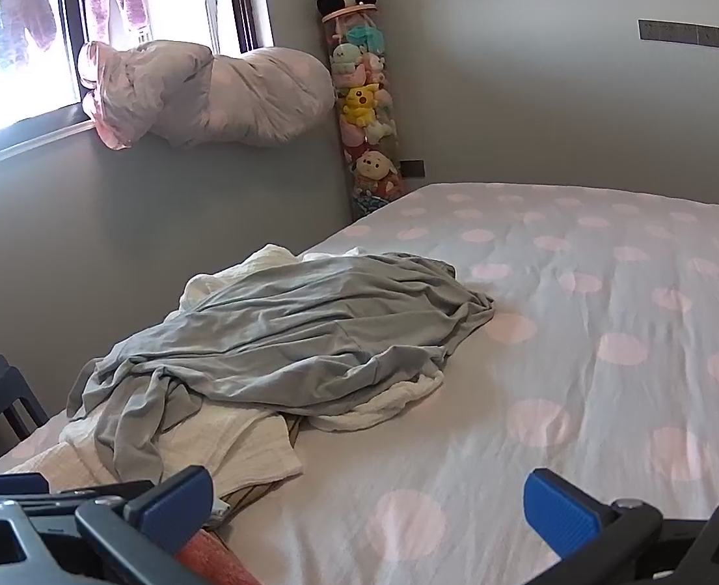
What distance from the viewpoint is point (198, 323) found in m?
0.56

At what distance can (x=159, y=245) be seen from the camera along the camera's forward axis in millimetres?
1559

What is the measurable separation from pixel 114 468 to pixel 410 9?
224.7 cm

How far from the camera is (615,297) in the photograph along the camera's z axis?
65.3 cm

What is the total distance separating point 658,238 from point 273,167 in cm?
152.0

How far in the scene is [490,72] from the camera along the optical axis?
1.97 meters

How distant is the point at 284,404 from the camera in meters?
0.48

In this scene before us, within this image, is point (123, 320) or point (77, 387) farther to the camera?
point (123, 320)

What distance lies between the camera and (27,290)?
1.17 metres

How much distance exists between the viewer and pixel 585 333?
0.58 m

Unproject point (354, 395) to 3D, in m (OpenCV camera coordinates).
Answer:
(-0.005, 0.106, 0.502)

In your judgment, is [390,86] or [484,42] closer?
[484,42]

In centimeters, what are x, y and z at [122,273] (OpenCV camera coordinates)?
(-76.1, -8.0, 145.4)

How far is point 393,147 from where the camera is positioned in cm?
228.7

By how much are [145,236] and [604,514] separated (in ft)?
5.34

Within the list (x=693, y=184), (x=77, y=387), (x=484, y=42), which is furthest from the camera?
(x=484, y=42)

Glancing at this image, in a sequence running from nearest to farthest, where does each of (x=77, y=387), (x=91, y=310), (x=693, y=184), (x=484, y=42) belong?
(x=77, y=387) → (x=91, y=310) → (x=693, y=184) → (x=484, y=42)

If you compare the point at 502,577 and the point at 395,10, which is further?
the point at 395,10

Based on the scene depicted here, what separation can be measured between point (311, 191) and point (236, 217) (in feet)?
1.52

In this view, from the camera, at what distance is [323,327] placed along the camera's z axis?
21.94 inches

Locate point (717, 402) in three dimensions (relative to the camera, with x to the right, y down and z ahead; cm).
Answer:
(38.7, 10.6, 41.6)

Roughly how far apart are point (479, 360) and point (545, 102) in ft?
5.67

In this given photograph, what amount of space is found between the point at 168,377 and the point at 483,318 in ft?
1.32
